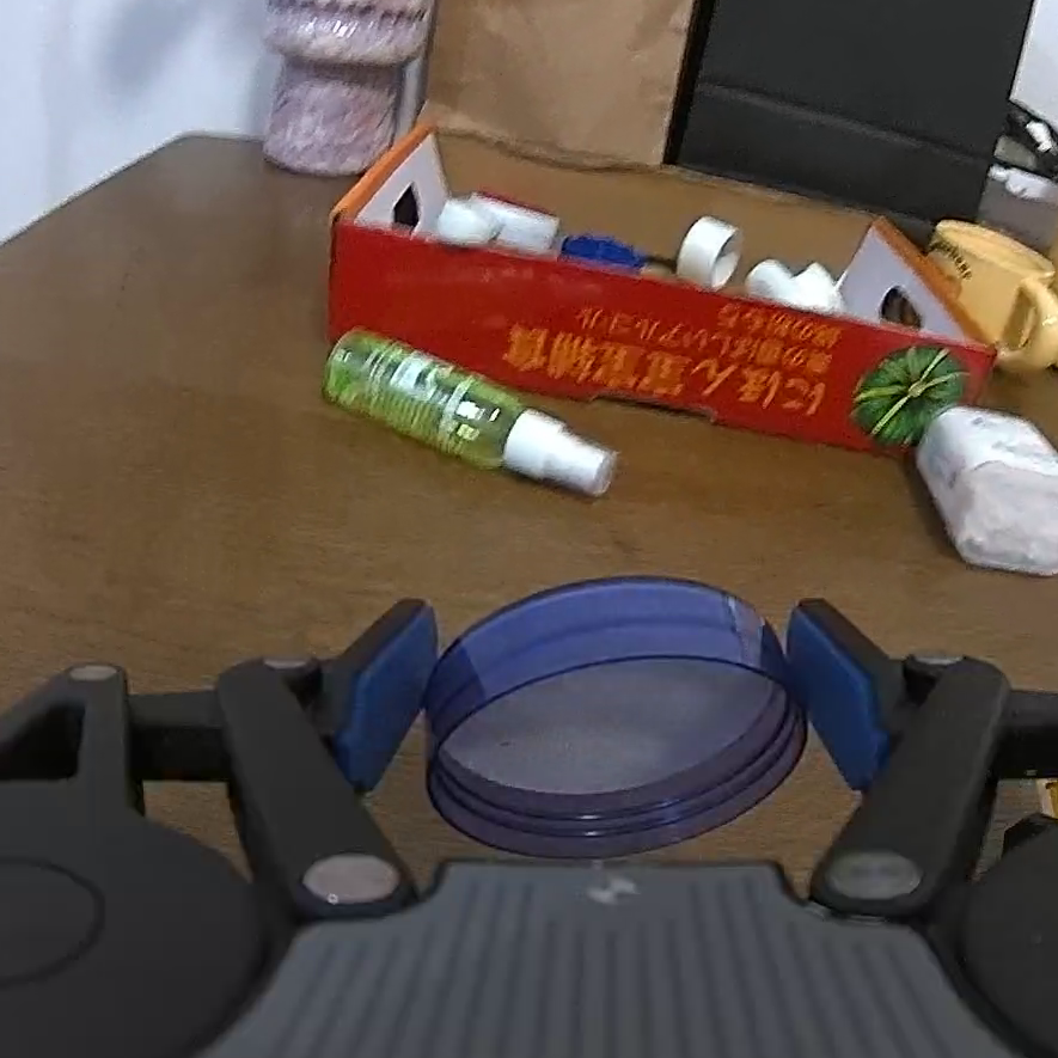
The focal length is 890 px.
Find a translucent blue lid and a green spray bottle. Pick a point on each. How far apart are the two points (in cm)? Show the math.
Translucent blue lid: at (610, 710), depth: about 13.7 cm
Green spray bottle: at (468, 410), depth: about 35.6 cm
Gap in the image plane: about 7.4 cm
Depth gap = 35.6 - 13.7 = 21.9 cm
Straight-line distance = sqrt(gap in the image plane^2 + depth gap^2) = sqrt(7.4^2 + 21.9^2) = 23.1 cm
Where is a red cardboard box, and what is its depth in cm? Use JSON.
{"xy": [622, 342], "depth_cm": 41.8}
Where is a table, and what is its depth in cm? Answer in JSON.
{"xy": [25, 460], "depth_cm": 29.7}
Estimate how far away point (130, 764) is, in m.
0.075
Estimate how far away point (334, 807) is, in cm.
6.9
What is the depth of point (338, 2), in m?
0.601
